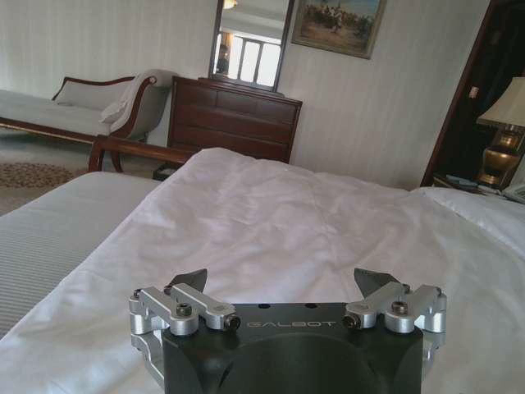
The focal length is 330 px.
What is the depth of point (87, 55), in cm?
318.3
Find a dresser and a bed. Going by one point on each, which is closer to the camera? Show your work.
Dresser: pixel (234, 115), depth ~ 292.5 cm
Bed: pixel (271, 222), depth ~ 86.5 cm
Depths: 86.5 < 292.5
Closer: bed
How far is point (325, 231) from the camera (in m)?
0.87
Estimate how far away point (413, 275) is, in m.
0.74
